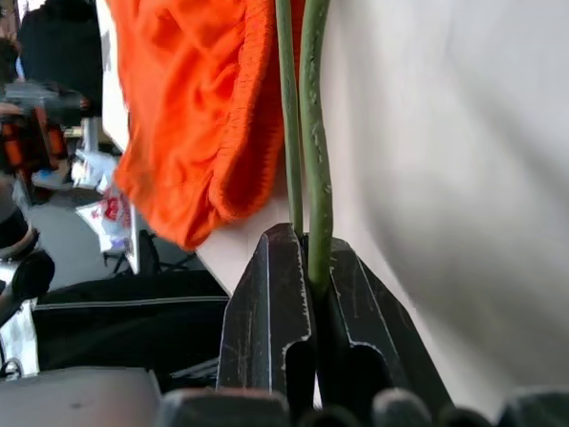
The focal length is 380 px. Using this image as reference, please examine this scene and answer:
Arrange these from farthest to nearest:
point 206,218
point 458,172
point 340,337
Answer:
point 206,218
point 458,172
point 340,337

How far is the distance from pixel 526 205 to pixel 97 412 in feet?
1.057

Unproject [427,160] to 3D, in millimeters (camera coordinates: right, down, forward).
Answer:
(37, -14, 98)

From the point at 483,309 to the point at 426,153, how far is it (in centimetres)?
4.0

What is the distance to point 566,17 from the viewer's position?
0.070 meters

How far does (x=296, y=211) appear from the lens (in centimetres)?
9.5

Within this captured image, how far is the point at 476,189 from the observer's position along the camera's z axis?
8.8 centimetres

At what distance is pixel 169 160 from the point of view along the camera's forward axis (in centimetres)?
21.8

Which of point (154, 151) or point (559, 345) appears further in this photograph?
point (154, 151)

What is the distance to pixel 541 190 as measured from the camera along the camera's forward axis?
0.251 ft

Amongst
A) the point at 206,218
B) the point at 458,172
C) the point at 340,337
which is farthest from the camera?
the point at 206,218

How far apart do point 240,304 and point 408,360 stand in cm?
2.9

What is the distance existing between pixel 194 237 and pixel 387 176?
4.78 inches

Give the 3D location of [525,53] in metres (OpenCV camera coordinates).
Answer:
(0.048, -0.032, 0.076)

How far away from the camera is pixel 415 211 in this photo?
0.103 m

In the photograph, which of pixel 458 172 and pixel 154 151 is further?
pixel 154 151

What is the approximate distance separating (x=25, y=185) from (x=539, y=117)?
0.337 m

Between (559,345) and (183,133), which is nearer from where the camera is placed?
(559,345)

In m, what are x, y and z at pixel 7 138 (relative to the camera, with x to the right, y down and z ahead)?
(-0.214, -0.058, 0.283)

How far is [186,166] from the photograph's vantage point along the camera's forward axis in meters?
0.205

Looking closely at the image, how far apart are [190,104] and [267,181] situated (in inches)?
3.18

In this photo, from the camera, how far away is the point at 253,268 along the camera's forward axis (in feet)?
0.239

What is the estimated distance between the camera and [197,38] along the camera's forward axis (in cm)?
16.5
